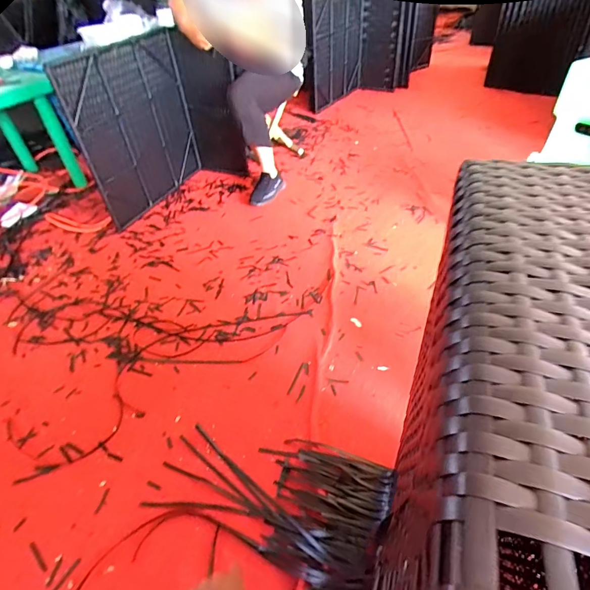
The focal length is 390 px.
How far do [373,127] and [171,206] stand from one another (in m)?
1.261

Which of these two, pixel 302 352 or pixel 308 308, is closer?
pixel 302 352

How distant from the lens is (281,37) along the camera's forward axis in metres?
1.653

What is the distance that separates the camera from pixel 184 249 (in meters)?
1.461

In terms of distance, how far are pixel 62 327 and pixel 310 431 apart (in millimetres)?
825

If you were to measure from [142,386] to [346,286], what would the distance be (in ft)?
2.200

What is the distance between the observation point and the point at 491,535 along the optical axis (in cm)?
13.6

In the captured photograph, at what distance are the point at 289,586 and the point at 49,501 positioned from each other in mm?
533

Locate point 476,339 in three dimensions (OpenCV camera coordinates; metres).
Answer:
(0.094, 0.023, 0.200)

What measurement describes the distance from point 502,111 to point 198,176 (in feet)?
5.740

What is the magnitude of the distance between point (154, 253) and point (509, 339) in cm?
140.6

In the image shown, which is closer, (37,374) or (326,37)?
(37,374)

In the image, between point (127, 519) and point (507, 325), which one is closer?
point (507, 325)

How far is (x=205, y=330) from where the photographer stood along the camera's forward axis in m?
1.144

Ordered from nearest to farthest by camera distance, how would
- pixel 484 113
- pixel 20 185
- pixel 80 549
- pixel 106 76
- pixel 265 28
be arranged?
pixel 80 549 < pixel 106 76 < pixel 265 28 < pixel 20 185 < pixel 484 113

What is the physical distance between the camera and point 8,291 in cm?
132.5

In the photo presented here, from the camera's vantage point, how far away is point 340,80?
255.3 cm

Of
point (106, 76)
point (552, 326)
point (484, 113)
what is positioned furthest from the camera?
point (484, 113)

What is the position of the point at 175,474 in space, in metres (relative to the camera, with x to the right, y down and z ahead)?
(-0.263, 0.395, 0.848)

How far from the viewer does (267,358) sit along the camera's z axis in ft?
3.490

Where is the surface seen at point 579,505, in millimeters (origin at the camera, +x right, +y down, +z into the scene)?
(104, 77, 141)

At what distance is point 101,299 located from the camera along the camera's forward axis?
49.91 inches

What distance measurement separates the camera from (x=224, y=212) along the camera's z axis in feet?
5.370
